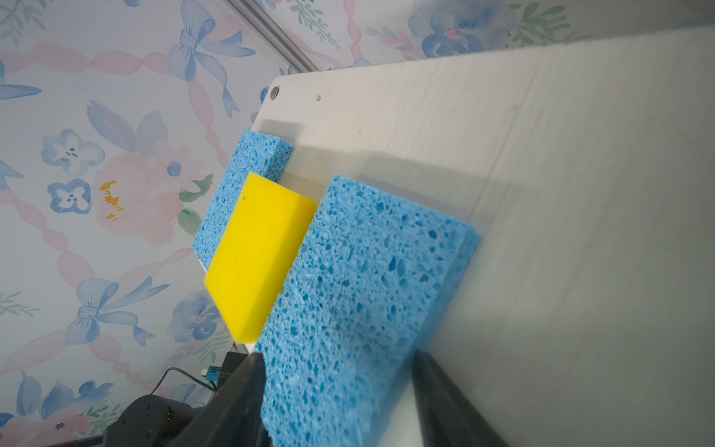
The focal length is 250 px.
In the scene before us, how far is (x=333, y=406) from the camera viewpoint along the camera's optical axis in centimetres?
10.1

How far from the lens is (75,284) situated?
0.485 meters

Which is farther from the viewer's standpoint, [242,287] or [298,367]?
[242,287]

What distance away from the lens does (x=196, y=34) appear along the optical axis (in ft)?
1.678

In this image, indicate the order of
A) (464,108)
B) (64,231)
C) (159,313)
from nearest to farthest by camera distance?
(464,108) < (64,231) < (159,313)

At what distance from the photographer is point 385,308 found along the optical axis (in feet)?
0.319

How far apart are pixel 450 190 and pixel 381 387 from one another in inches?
3.12

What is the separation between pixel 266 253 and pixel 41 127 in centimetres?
53.5

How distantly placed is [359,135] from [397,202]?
0.067 m

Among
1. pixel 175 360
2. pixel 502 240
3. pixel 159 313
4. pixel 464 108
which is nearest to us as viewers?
pixel 502 240

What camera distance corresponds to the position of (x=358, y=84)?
169 millimetres

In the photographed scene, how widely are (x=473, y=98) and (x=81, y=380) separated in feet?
2.778

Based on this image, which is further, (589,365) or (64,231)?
(64,231)

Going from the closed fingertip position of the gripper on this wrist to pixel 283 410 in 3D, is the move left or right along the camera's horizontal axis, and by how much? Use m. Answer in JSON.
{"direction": "left", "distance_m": 0.024}

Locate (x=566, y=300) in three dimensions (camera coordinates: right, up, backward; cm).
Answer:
(7.1, -2.2, -7.7)

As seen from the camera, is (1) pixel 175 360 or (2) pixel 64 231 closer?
(2) pixel 64 231

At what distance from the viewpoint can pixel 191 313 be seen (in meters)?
0.661

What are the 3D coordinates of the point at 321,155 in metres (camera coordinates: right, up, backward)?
(-0.012, 0.045, -0.176)

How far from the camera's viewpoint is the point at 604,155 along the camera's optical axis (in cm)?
8.0

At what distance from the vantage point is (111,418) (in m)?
0.617

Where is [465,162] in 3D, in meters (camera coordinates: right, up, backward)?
(0.055, 0.025, -0.108)

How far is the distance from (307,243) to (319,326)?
41 mm

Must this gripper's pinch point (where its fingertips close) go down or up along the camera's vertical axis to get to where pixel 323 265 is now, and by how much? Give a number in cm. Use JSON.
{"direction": "up", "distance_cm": 3.1}

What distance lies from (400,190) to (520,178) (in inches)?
1.95

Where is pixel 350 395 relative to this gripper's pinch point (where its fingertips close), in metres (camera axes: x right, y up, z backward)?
(0.006, -0.012, -0.003)

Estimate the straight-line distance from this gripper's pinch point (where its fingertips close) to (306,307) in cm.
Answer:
3.5

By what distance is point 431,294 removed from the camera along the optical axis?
8.9cm
